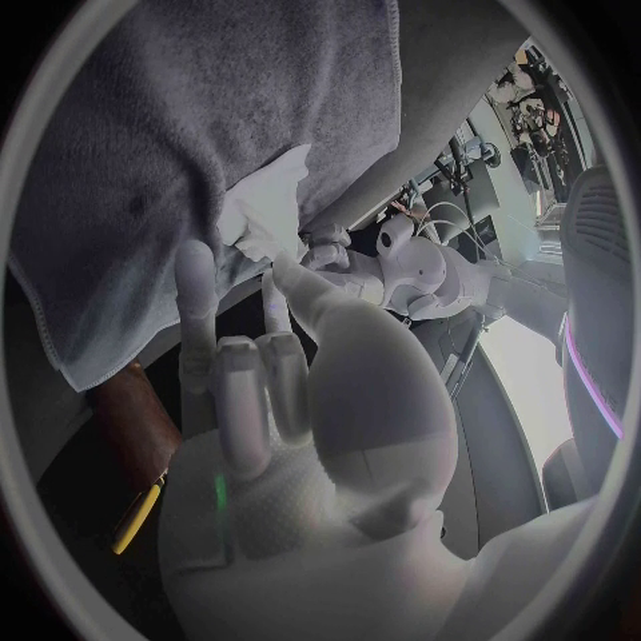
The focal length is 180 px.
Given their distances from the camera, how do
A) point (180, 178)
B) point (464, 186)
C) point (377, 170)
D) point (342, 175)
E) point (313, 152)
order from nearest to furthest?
point (180, 178) < point (313, 152) < point (342, 175) < point (377, 170) < point (464, 186)

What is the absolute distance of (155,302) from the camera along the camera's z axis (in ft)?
0.382

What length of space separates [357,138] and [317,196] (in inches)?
3.19

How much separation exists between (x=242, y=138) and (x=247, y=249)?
110mm

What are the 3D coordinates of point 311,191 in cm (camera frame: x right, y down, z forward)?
(-0.5, -11.2, 17.7)

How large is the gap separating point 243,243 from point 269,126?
10.2 centimetres

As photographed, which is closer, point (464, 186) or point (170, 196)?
point (170, 196)

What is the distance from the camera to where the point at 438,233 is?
3.621 ft

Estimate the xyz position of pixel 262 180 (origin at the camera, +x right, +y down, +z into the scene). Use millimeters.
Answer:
(-38, -78, 108)

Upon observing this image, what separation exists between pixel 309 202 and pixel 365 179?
133 mm

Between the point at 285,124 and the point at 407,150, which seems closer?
the point at 285,124

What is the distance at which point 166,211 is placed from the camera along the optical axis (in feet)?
0.217

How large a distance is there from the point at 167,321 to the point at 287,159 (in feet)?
0.620

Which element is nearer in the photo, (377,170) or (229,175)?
(229,175)

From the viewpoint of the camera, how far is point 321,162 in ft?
0.446

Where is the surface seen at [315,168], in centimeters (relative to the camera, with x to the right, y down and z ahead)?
(0.0, -11.0, 14.1)

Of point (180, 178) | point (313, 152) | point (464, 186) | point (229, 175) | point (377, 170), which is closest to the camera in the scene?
point (180, 178)

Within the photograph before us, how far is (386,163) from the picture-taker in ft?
0.786

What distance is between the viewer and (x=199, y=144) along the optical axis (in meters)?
0.049

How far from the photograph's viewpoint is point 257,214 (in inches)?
5.03

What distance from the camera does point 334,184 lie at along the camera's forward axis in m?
0.197

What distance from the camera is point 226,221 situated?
118 mm

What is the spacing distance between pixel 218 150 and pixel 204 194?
1.9 centimetres
